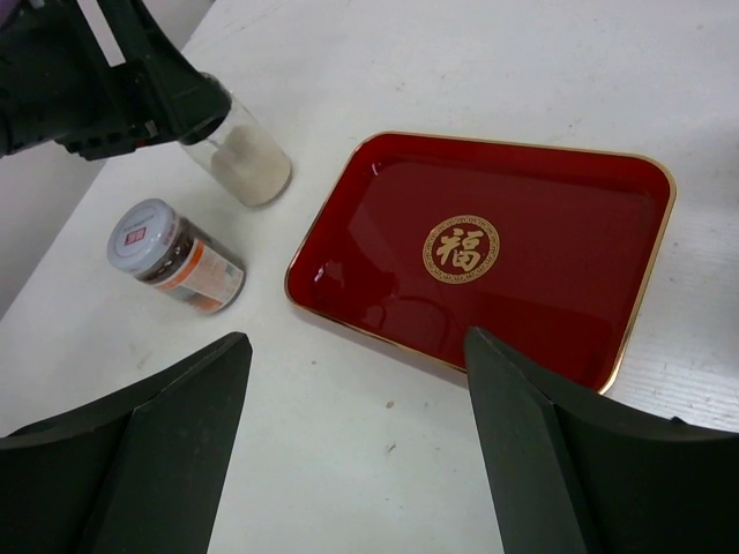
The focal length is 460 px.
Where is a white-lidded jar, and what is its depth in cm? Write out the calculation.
Pixel: (155, 245)
Opposite edges: (120, 221), (235, 298)
Apparent size = √((235 - 120)² + (298 - 221)²) = 138 px
True size ≈ 10.6 cm
Depth = focal length × true size / apparent size = 460 × 10.6 / 138 = 35.3 cm
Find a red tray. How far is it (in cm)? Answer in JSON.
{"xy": [440, 236], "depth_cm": 33.6}
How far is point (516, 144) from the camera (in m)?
0.322
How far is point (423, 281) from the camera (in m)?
0.326
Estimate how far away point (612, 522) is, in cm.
6.3
